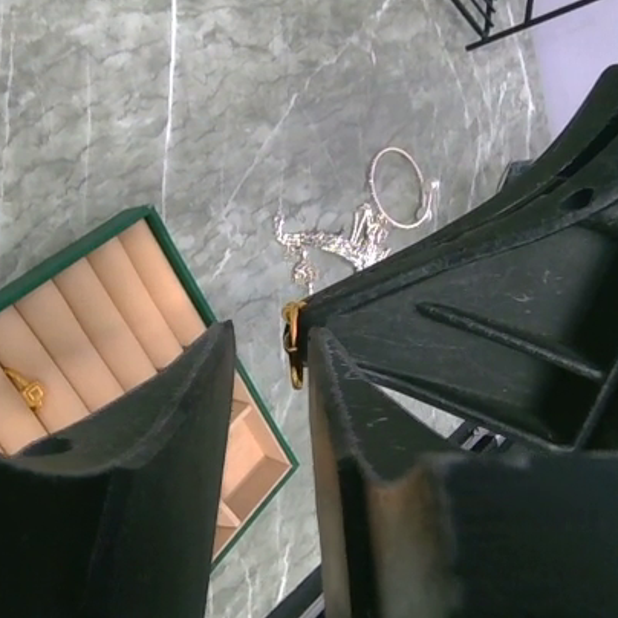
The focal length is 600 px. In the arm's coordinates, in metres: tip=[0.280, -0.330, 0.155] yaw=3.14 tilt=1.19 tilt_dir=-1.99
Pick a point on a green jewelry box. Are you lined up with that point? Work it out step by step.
Green jewelry box: pixel (100, 317)
Where the gripper would land if lowered straight down: (63, 338)
Offset right in the image ~ 0.015 m
Offset up in the image ~ 0.009 m
Image right, in the arm's axes = (cos(yaw), sin(yaw)) = (cos(3.14), sin(3.14)) = (-1.000, 0.002)
Image up, in the arm's axes = (-sin(yaw), cos(yaw)) = (-0.002, -1.000)
Move = offset right * image right + offset up * image up = 0.015 * (-1.000, 0.002) + 0.009 * (-0.002, -1.000) = (-0.015, -0.009) m
New position = tip + move = (0.280, -0.330) + (-0.015, -0.009) = (0.265, -0.339) m
Distance to move = sqrt((-0.015)**2 + (-0.009)**2) = 0.017 m
Lined up (within 0.02 m)? 0.017 < 0.02, so yes
